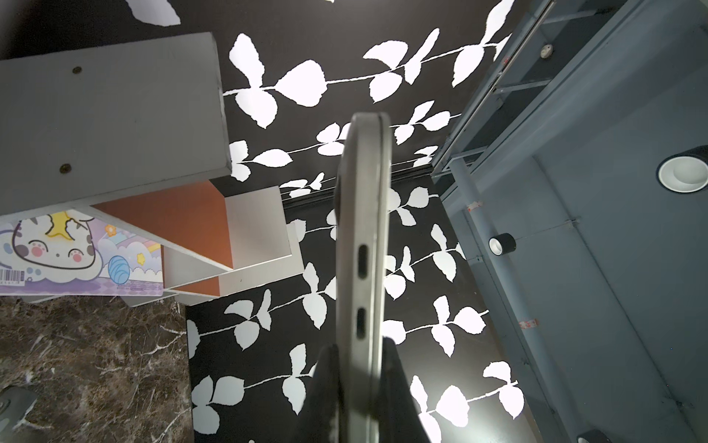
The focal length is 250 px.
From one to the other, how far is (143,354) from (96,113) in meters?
0.54

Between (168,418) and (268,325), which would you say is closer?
(168,418)

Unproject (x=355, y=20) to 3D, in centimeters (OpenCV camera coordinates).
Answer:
(1.3, -30.4, 41.4)

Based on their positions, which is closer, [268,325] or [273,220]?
[273,220]

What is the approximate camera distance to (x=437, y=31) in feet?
1.57

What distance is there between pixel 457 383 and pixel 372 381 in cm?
88.8

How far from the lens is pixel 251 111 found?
1.698ft

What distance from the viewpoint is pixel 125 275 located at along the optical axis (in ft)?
1.22

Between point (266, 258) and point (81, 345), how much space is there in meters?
0.32

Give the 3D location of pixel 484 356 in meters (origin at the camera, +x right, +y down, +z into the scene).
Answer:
(0.440, 0.424, 0.796)

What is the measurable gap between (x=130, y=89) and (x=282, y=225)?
32.7 centimetres

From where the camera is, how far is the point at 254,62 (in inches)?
16.91

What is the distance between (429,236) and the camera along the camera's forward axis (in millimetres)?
926

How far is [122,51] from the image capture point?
229 millimetres

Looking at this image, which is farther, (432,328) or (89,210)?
(432,328)

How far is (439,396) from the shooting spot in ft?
2.47

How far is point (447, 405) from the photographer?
748 mm
